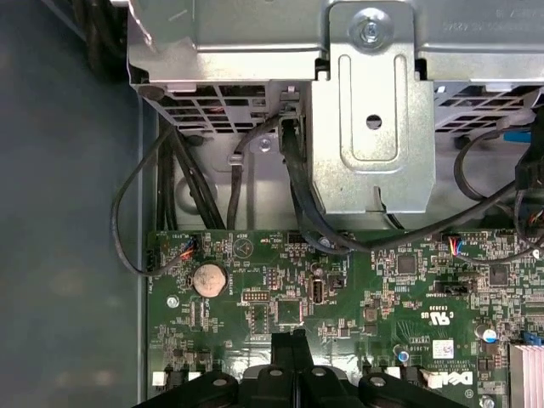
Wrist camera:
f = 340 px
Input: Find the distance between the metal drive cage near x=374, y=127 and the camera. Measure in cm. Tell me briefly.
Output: 13.3 cm, roughly.
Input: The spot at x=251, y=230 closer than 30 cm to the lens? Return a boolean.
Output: True
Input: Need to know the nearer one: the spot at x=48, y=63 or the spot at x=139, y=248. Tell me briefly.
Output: Pretty sure it's the spot at x=48, y=63.
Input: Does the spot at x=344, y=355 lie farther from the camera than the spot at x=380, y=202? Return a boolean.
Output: True
